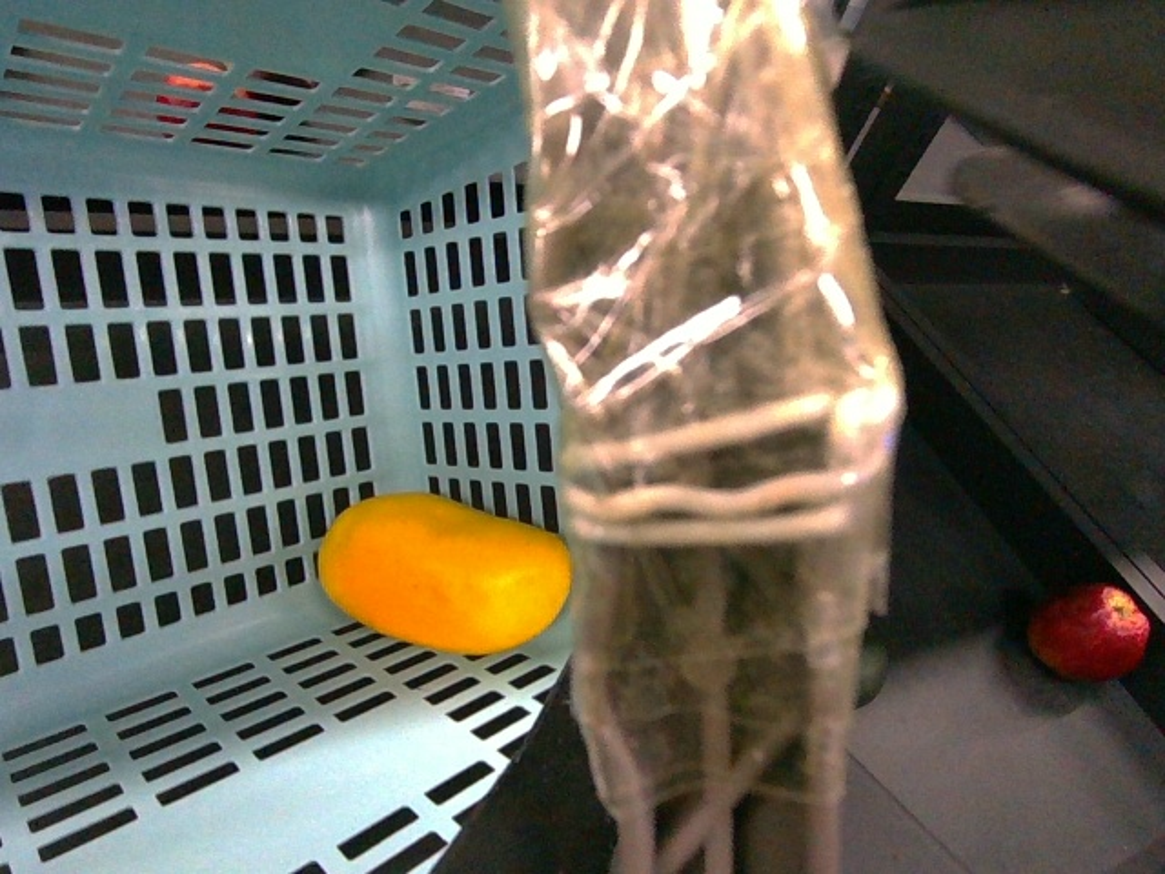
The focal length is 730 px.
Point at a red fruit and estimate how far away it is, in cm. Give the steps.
Position in the image: (1085, 632)
Endpoints: (1088, 585), (1088, 680)
Size in pixels = 680 - 585 = 95 px
True size ≈ 8.6 cm
Distance from the camera = focal length * true size / size in pixels = 730 * 8.6 / 95 = 66.1 cm
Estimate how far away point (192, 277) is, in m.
0.268
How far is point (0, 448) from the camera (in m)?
0.251
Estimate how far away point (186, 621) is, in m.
0.293
